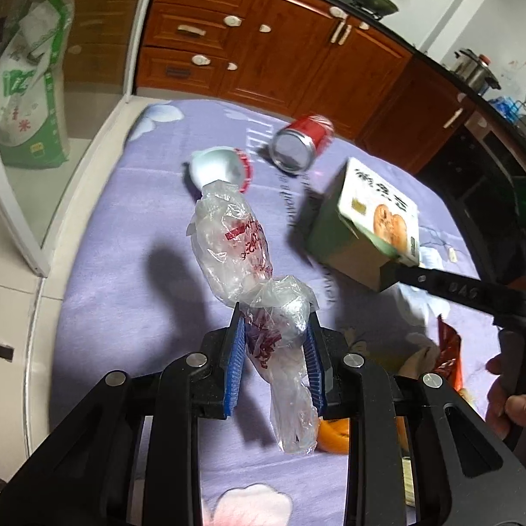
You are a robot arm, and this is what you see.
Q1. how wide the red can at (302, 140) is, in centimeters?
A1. 5.0

